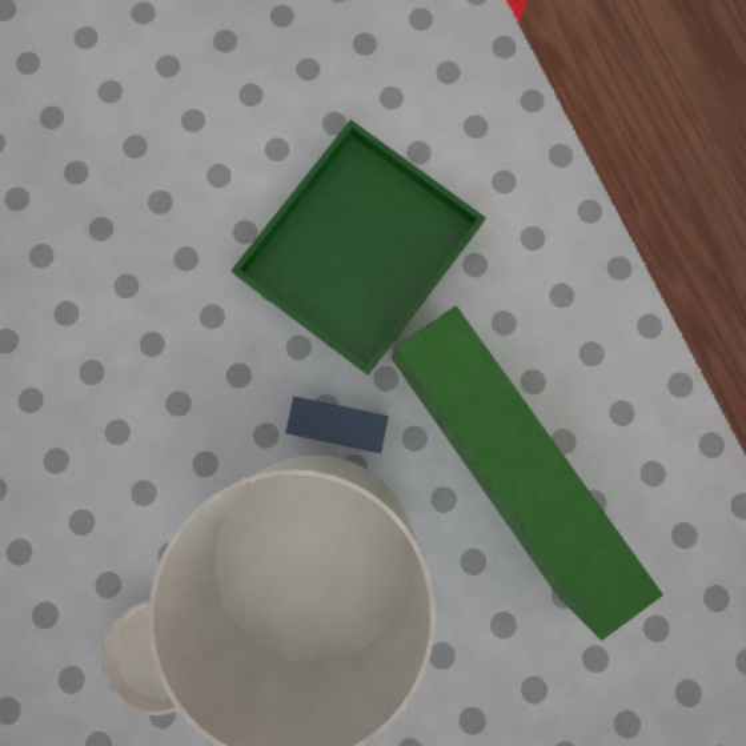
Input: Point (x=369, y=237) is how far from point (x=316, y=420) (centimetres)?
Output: 11 cm
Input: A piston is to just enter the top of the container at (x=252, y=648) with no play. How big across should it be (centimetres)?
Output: 11 cm
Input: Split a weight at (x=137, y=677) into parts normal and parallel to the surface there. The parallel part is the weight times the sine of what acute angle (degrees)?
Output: 0 degrees
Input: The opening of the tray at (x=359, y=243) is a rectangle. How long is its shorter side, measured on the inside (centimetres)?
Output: 9 cm
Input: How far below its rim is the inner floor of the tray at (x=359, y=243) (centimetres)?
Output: 1 cm
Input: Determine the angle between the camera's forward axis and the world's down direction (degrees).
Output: 4 degrees
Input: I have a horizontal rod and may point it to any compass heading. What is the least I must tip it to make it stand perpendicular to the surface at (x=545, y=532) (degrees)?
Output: 90 degrees
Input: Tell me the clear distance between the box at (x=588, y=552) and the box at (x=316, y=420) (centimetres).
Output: 2 cm
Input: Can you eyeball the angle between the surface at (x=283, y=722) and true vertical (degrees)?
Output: 1 degree
